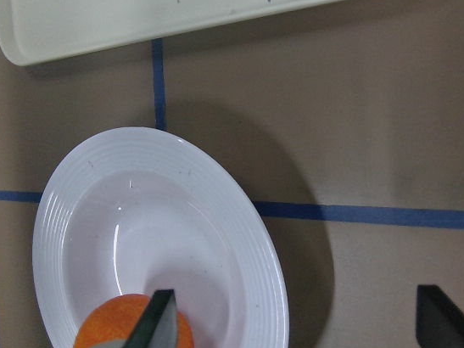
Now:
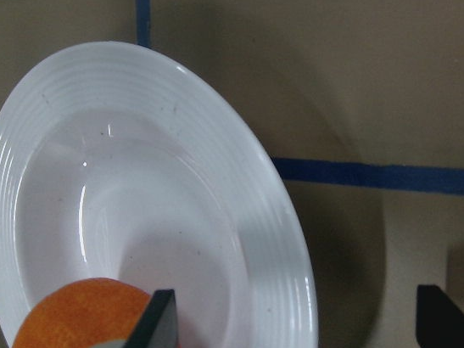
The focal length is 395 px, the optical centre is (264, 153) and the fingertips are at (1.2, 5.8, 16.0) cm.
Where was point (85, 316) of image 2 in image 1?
[128, 319]
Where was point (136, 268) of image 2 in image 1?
[158, 286]
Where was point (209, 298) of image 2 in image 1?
[214, 304]
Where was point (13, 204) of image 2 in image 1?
[61, 241]
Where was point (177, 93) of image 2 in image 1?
[190, 163]
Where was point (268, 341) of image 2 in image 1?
[257, 328]
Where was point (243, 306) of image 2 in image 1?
[239, 306]
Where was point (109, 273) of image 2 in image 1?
[136, 291]
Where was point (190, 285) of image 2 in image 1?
[199, 296]
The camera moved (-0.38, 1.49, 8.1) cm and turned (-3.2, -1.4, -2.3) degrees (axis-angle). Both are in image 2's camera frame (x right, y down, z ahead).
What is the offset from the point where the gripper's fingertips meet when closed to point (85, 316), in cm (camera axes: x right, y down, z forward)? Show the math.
Match in image 1: (128, 319)
Lens distortion: small
Without the rotation = (128, 319) rotated by (3.2, 1.4, 2.3) degrees = (136, 287)
Parallax in x = 136 - 85 = 51 px
Pixels from centre = 136 - 264 = -128 px
Depth = (focal length * move right - pixels from centre * move ahead) / parallax = (395 * (-0.38) - (-128) * 8.1) / 51 = (-150.1 - (-1036.8)) / 51 = 886.7 / 51 = 17.4 cm
Right of the camera = (x - centre x) * depth / focal length = (85 - 264) * 17.4 / 395 = -7.9 cm
Down from the camera = (y - centre y) * depth / focal length = (316 - 153) * 17.4 / 395 = 7.2 cm
From the fingertips = (right, down, depth) - fingertips = (-7.9, 7.2, 17.4) - (1.2, 5.8, 16.0) = (-9.1, 1.4, 1.4) cm
Between the fingers? no
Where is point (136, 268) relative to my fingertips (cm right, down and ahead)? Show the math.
Match in image 1: (158, 286)
Lens distortion: small
Without the rotation = (158, 286) rotated by (3.2, 1.4, 2.3) degrees = (165, 257)
Parallax in x = 165 - 136 = 29 px
Pixels from centre = 165 - 264 = -99 px
Depth = (focal length * move right - pixels from centre * move ahead) / parallax = (395 * (-0.38) - (-99) * 8.1) / 29 = (-150.1 - (-801.9)) / 29 = 651.8 / 29 = 22.5 cm
Right of the camera = (x - centre x) * depth / focal length = (136 - 264) * 22.5 / 395 = -7.3 cm
Down from the camera = (y - centre y) * depth / focal length = (268 - 153) * 22.5 / 395 = 6.6 cm
From the fingertips = (right, down, depth) - fingertips = (-7.3, 6.6, 22.5) - (1.2, 5.8, 16.0) = (-8.5, 0.8, 6.5) cm
Between the fingers? no
